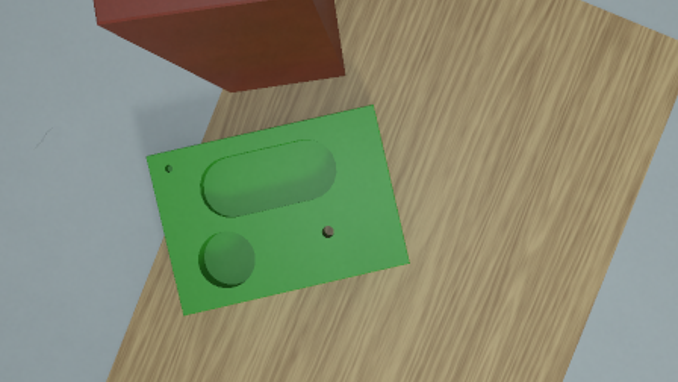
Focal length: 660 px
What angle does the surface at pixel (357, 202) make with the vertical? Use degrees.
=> around 90 degrees
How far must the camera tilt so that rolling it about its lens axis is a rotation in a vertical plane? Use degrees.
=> around 85 degrees
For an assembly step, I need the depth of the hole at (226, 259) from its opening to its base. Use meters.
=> around 0.013m
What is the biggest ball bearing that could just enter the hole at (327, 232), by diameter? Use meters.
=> around 0.007m
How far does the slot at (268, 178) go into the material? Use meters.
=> around 0.008m
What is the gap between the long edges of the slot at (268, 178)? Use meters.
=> around 0.036m
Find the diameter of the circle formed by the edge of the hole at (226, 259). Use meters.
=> around 0.034m
